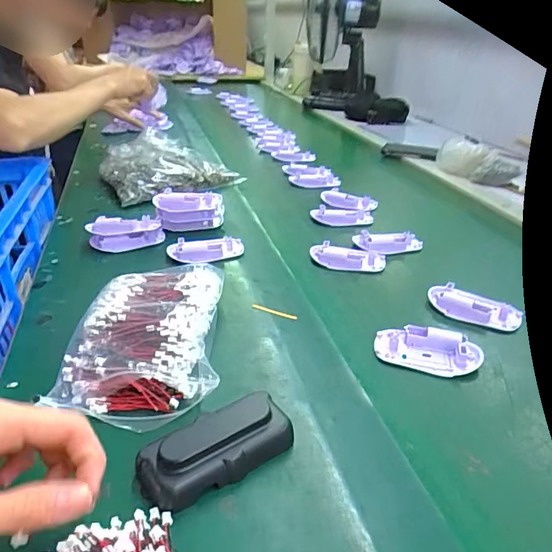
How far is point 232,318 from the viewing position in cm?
49.1

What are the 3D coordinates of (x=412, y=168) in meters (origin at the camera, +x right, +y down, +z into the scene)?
(0.275, -0.217, 0.956)

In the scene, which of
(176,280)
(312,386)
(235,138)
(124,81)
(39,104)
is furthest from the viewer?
(235,138)

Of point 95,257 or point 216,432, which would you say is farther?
point 95,257

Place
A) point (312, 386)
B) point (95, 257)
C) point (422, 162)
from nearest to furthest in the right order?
point (312, 386), point (95, 257), point (422, 162)

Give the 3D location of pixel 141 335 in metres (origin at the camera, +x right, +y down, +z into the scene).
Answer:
(-0.116, 0.051, 0.409)

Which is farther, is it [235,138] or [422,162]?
[235,138]

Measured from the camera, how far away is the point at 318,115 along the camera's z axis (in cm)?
138.7

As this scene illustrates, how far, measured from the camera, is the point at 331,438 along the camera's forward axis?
355 millimetres

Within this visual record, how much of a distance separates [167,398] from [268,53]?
2.017m

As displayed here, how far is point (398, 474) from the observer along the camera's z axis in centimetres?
33.0

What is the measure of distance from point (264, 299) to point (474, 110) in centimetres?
102.1

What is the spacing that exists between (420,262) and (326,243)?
276 millimetres

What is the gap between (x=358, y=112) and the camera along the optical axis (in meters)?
1.367

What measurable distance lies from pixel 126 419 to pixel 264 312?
0.583 feet

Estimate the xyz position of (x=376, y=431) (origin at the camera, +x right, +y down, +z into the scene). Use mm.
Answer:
(77, 119, 363)

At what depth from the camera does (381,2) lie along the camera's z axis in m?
1.240

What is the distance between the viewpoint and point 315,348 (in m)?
0.444

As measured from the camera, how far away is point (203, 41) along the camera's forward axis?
1.893m

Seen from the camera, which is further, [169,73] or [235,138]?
[169,73]

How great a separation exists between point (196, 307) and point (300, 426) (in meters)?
0.149

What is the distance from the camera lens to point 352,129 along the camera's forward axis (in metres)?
1.277

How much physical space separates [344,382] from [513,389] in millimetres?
147
